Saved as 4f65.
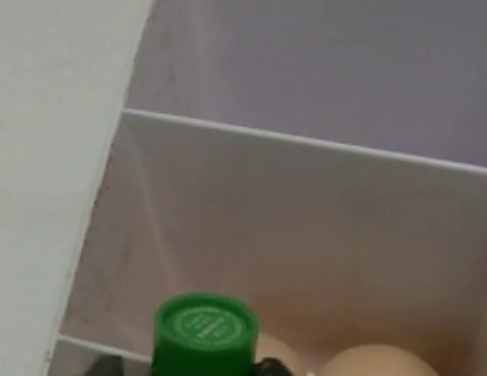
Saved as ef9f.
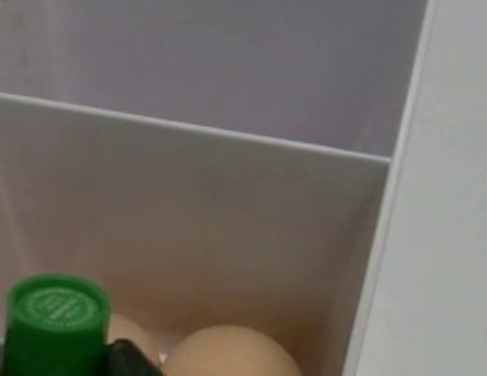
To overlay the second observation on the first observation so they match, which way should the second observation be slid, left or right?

right

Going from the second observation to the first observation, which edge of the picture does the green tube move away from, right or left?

left

